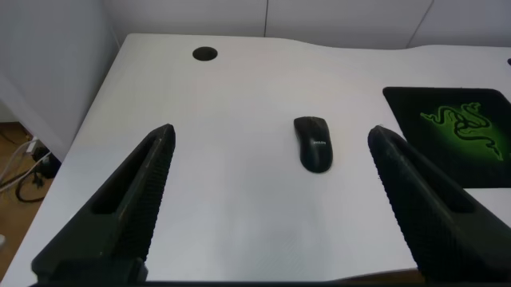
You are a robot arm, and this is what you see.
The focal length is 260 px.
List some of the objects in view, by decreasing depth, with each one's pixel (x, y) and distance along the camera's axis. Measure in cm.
black green mouse pad: [466, 132], 49.7 cm
black computer mouse: [313, 134], 43.0 cm

